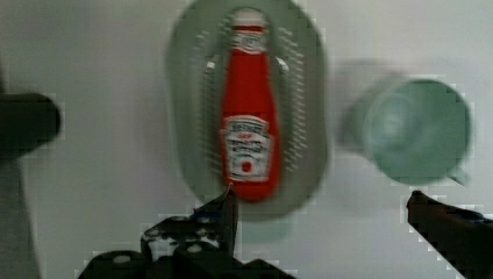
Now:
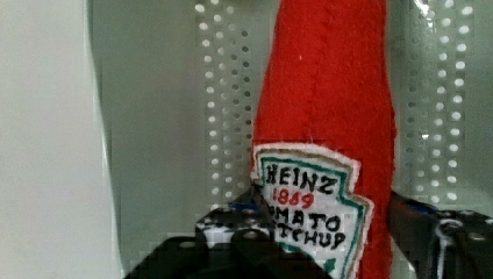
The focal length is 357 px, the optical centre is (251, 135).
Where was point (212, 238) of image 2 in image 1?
moved
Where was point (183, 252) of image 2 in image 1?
on the gripper
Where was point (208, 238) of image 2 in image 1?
on the gripper
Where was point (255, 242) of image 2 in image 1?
on the gripper
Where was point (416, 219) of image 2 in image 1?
on the gripper
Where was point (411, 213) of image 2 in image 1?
on the gripper
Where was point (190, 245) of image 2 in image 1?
on the gripper
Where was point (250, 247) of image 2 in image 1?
on the gripper
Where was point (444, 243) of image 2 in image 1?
on the gripper
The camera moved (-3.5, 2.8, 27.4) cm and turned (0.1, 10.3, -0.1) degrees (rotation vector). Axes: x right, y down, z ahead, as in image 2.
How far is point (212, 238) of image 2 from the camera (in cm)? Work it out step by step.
In image 1: it moved, so can't triangulate
Depth ≈ 11.0 cm
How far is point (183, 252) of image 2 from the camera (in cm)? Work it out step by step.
In image 1: it moves with the camera, so can't triangulate
Depth ≈ 9.9 cm
